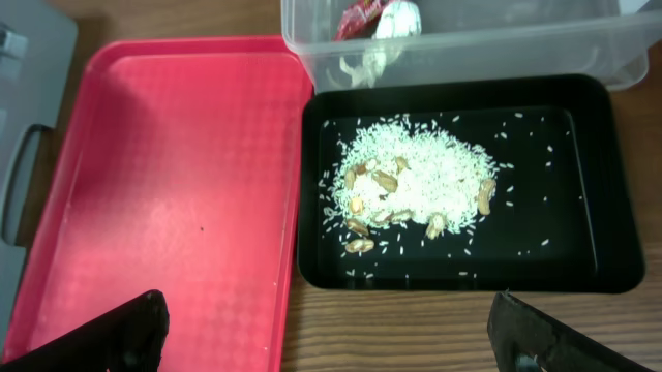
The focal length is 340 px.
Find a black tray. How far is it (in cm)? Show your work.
Position in the image: (590, 261)
Endpoints: (301, 183), (625, 183)
Size in pixels = 625 - 301 = 324 px
Physical size: about 27.3 cm
Distance = focal length * physical size / size in pixels = 340 * 27.3 / 324 = 28.6 cm
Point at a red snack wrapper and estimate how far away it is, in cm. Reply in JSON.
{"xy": [359, 19], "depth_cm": 36.8}
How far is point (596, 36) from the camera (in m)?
0.251
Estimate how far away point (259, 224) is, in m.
0.348
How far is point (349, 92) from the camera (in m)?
0.328
